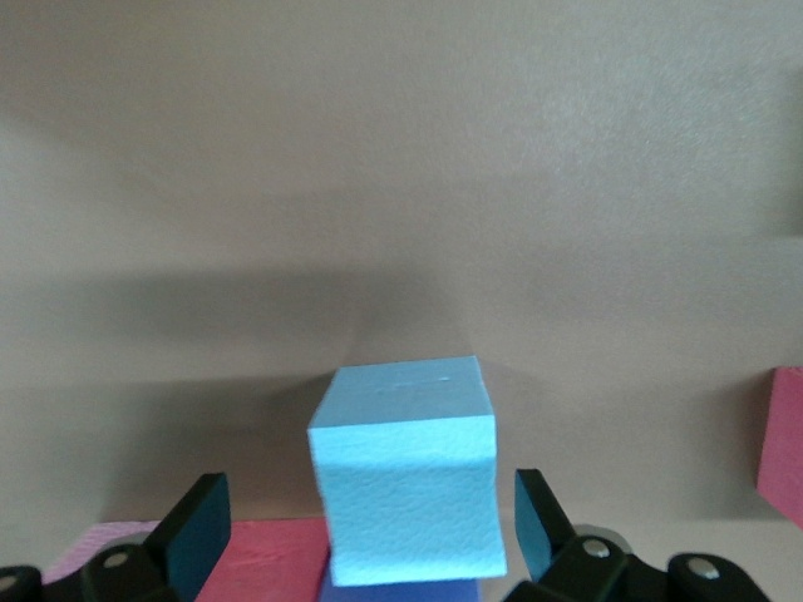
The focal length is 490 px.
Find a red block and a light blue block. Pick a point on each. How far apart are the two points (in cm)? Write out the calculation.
Red block: pixel (782, 457), depth ≈ 19.9 cm
Light blue block: pixel (403, 433), depth ≈ 14.4 cm
Offset in the image plane ≈ 15.8 cm
Depth offset = 19.9 - 14.4 = 5.5 cm
Total distance = sqrt(offset in the image plane^2 + depth offset^2) = sqrt(15.8^2 + 5.5^2) = 16.7 cm
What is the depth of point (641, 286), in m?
0.198
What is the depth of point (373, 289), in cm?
20.4
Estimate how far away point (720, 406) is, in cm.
20.6
